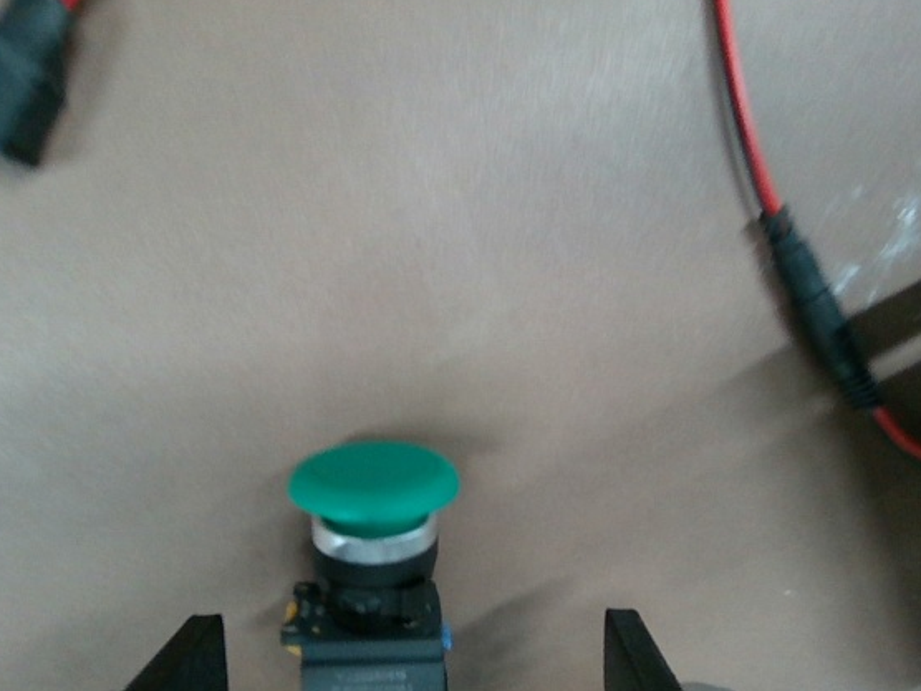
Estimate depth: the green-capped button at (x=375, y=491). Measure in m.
0.140

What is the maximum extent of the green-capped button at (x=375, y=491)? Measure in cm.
3.7

